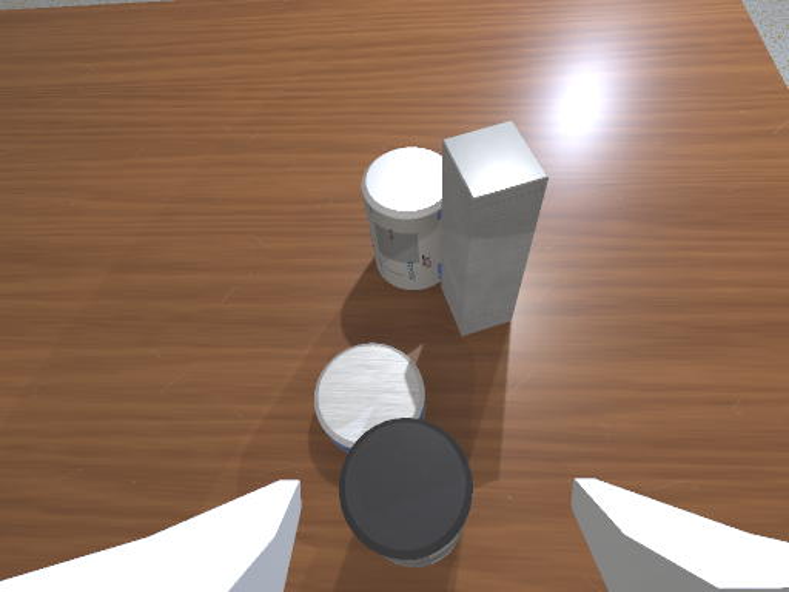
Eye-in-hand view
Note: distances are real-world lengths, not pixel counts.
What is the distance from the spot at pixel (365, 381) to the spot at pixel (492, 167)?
roughly 185 millimetres
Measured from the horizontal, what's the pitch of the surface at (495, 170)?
roughly 0 deg
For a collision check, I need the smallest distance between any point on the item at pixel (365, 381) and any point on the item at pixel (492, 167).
roughly 54 millimetres
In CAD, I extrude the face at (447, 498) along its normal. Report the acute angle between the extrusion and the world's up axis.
roughly 0 deg
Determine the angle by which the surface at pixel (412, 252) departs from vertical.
roughly 0 deg
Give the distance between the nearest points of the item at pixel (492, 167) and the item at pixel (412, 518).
roughly 109 millimetres
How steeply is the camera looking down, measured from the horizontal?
roughly 59 deg
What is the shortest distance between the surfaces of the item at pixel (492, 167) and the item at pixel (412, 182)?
roughly 5 millimetres
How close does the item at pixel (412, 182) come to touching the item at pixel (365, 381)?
roughly 69 millimetres
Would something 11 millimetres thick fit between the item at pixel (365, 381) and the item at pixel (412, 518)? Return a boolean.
false
